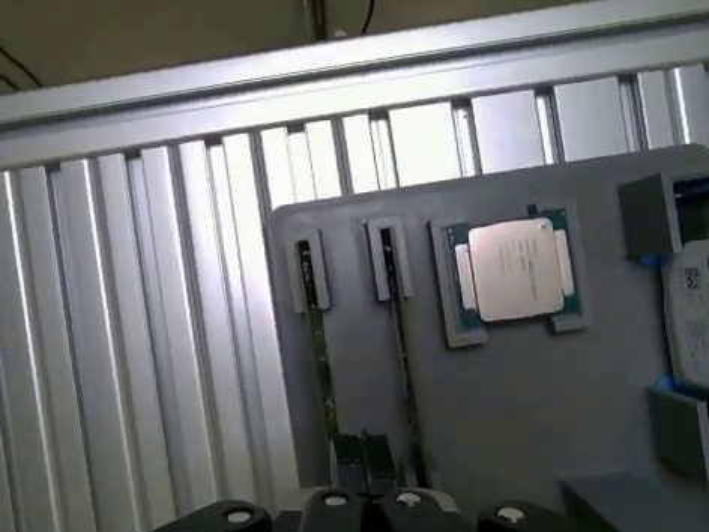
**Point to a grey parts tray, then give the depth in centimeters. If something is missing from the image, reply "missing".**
(x=538, y=414), 27 centimeters

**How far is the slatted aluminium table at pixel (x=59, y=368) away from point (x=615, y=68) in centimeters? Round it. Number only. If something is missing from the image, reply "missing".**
30

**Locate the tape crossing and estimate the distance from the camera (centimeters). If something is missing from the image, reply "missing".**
missing

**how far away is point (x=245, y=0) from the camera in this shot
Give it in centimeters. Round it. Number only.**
114

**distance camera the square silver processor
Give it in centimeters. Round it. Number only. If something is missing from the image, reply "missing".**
26

